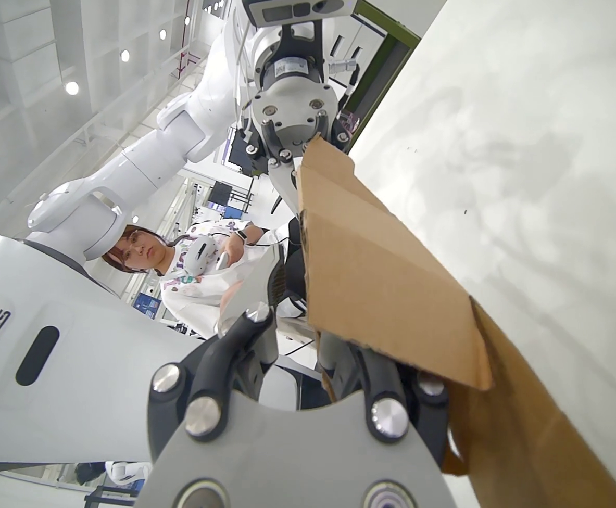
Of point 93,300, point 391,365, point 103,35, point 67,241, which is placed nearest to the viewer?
point 391,365

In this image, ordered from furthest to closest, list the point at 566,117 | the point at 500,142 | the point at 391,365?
1. the point at 500,142
2. the point at 566,117
3. the point at 391,365

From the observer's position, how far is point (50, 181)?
361.8 centimetres

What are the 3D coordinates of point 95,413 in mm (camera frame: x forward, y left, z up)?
(317, 284, -213)

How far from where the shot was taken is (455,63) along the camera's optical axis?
30.5cm

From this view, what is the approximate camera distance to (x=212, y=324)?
34.80 inches

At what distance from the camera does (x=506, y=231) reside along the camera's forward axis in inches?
8.21

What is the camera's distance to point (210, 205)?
4902 millimetres

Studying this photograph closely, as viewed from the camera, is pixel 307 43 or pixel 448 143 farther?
pixel 448 143

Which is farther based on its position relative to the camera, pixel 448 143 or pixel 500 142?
pixel 448 143

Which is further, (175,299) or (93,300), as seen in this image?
(175,299)

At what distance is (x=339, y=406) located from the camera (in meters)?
0.063

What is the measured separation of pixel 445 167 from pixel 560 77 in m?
0.130

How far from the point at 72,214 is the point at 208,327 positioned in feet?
1.934

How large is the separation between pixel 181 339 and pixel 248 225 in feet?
2.041

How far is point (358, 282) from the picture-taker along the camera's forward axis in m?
0.079

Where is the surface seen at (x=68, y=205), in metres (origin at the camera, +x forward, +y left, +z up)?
(0.392, 0.400, 0.081)

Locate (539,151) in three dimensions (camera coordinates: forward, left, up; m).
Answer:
(0.192, -0.201, 0.089)

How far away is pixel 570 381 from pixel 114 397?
0.496 m

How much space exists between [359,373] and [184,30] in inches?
294.16

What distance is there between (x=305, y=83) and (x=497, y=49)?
241 mm

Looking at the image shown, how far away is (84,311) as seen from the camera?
333mm

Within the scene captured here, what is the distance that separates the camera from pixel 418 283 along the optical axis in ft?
0.303
